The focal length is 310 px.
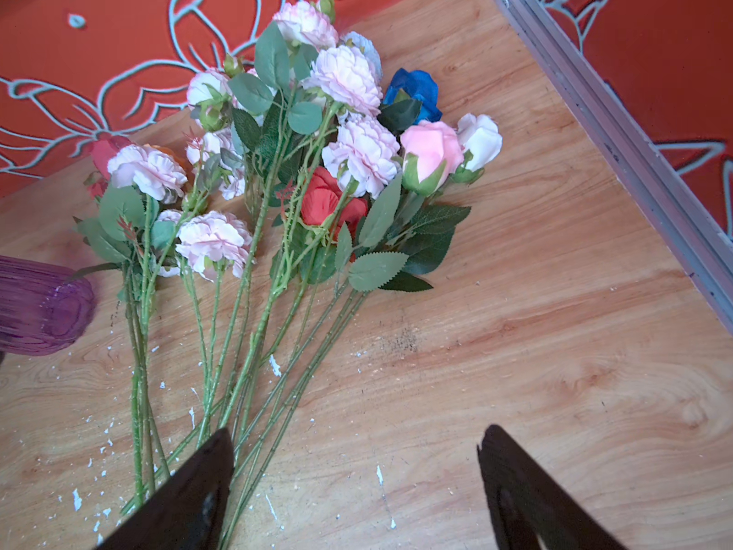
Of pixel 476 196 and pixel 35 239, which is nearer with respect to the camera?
pixel 476 196

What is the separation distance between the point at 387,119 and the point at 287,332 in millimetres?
233

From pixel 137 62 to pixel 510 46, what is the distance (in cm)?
51.5

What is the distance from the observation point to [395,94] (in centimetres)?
31.6

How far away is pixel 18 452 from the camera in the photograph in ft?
1.188

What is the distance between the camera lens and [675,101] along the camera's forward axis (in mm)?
306

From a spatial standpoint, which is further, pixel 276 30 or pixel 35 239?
pixel 35 239

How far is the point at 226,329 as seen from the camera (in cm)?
34.6

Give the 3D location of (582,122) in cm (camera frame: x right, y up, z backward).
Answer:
(22.3, 14.9, -32.1)

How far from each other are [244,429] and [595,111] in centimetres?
50.6

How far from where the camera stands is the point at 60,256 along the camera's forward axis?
0.447 meters

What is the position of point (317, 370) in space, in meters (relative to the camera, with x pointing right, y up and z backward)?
(-0.049, -0.088, -0.307)

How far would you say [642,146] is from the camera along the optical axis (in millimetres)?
343

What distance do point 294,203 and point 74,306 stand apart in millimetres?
336

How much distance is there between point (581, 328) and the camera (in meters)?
0.266

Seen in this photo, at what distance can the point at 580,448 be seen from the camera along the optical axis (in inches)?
9.56

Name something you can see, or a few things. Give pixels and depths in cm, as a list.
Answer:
- blue bloom (415, 90): 31.1 cm

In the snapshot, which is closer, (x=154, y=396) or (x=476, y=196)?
(x=476, y=196)
